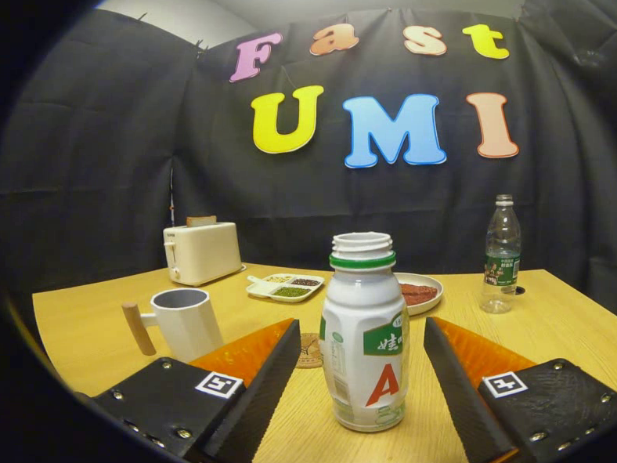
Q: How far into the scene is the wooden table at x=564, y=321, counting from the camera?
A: 21.5 centimeters.
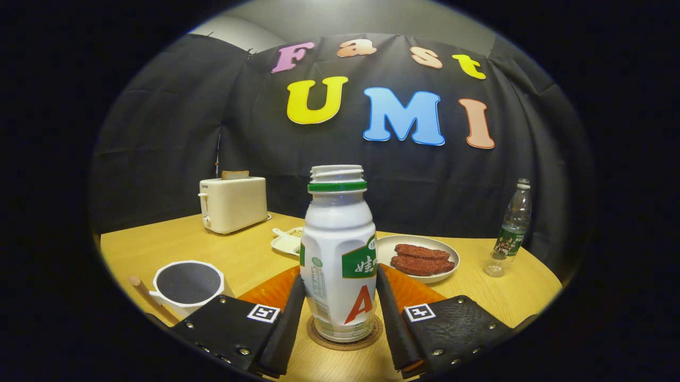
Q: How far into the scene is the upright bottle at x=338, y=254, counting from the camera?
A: 9.7 centimeters.
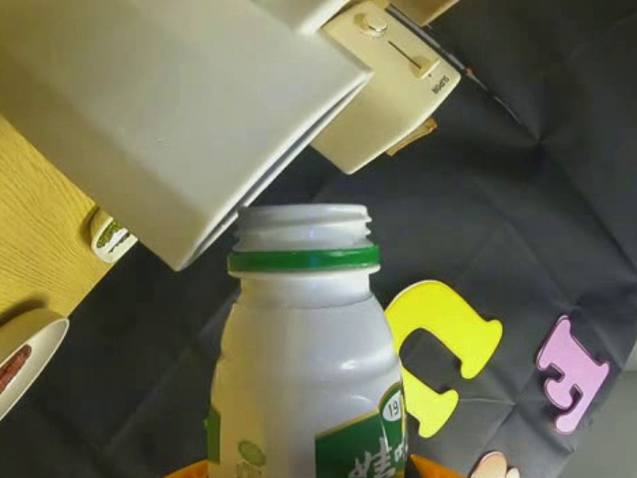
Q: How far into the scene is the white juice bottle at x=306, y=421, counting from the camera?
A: 9.3 centimeters.
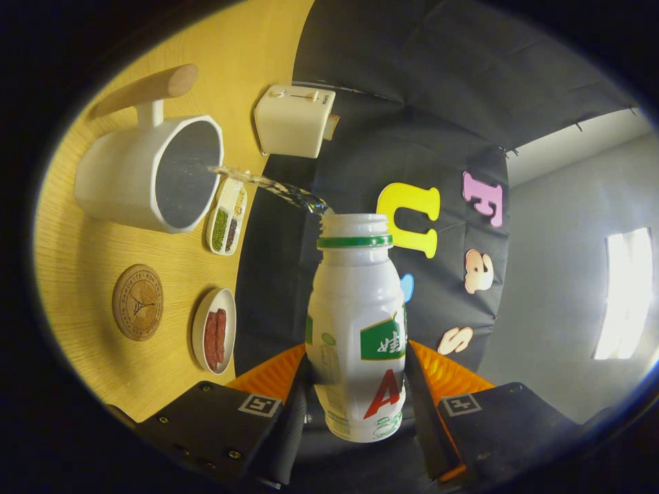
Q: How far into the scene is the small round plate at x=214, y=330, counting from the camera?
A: 33.0 centimeters.
